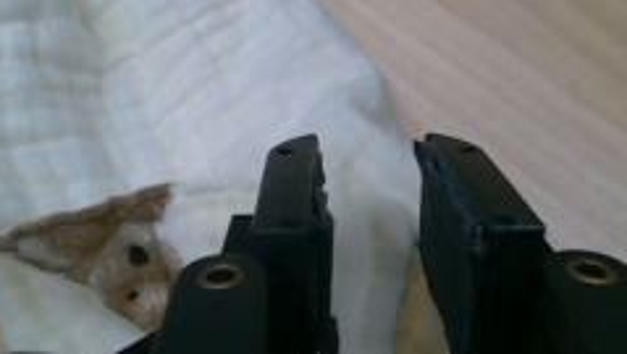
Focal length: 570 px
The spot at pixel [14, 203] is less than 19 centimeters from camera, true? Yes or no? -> Yes
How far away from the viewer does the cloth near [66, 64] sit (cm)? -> 16.2 centimeters
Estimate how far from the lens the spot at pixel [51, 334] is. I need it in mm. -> 124 millimeters
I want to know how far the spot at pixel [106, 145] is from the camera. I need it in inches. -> 5.9 inches
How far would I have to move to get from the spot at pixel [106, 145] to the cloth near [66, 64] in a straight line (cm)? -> 3.1 centimeters
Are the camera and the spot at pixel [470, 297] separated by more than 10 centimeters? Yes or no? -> No
